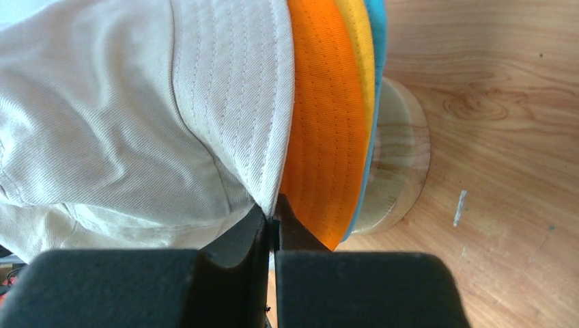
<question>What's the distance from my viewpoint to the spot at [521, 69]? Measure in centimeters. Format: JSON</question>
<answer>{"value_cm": 18.1}</answer>
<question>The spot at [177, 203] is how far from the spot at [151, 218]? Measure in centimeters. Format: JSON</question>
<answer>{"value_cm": 1.4}</answer>
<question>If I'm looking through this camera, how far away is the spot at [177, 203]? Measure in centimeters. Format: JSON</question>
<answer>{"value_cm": 13.7}</answer>
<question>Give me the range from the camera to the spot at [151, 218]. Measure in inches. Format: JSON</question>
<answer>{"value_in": 5.4}</answer>
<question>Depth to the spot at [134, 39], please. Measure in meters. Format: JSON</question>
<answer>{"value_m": 0.139}</answer>
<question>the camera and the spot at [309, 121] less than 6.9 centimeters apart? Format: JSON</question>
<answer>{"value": false}</answer>
